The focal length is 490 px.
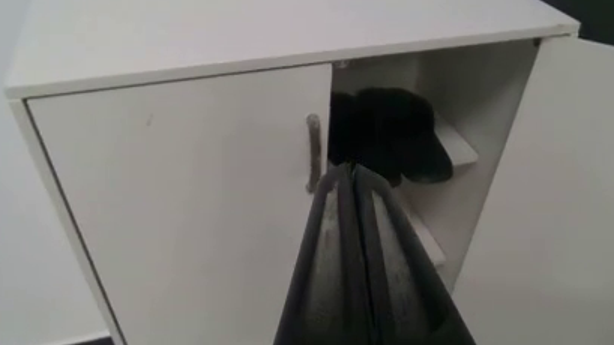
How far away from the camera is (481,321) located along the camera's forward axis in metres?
0.696

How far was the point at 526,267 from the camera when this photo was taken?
1.986ft

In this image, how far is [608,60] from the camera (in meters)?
0.439

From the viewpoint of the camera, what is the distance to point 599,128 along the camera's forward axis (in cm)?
47.4

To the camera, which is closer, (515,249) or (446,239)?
(515,249)

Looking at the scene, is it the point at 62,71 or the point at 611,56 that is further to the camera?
the point at 611,56

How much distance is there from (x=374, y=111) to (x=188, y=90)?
319mm

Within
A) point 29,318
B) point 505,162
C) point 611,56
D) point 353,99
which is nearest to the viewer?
point 611,56

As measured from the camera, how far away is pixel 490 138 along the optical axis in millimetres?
573

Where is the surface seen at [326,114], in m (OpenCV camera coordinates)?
(0.016, -0.048, 0.417)

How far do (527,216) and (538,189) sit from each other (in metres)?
0.040

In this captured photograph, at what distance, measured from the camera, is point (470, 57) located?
590 mm

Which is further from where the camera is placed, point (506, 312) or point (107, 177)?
point (506, 312)

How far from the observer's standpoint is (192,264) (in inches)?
18.89

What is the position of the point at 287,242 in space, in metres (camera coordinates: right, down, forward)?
(-0.020, 0.071, 0.501)

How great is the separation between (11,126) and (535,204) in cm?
62.5

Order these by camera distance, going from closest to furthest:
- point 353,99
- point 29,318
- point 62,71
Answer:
point 62,71
point 353,99
point 29,318

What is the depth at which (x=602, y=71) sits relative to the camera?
0.446 meters

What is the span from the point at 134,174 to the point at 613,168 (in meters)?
0.454

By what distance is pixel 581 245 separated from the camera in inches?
21.72

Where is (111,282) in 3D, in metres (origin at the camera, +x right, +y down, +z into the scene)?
(-0.183, 0.104, 0.459)

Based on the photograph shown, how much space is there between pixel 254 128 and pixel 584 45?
30.2 cm

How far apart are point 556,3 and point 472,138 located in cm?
20.7
